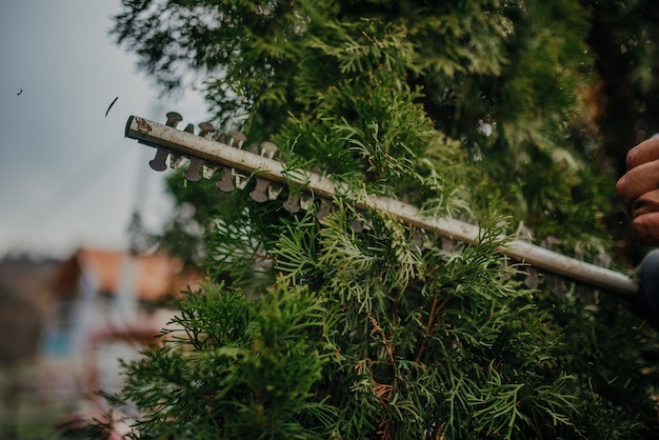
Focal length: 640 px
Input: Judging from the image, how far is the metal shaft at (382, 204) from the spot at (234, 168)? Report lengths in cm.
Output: 14.9 centimeters
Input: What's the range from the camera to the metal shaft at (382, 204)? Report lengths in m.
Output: 0.634 meters
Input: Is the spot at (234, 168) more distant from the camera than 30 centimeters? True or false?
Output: true
